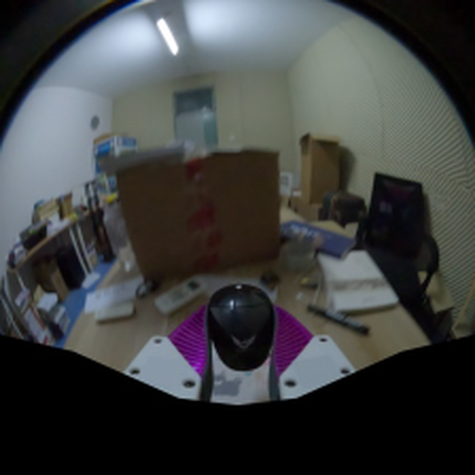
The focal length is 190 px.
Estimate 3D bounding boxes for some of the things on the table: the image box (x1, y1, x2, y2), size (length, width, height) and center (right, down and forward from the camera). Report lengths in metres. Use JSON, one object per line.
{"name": "black pen", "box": [307, 305, 369, 335], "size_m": [0.142, 0.021, 0.016], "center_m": [0.200, 0.163, 0.299]}

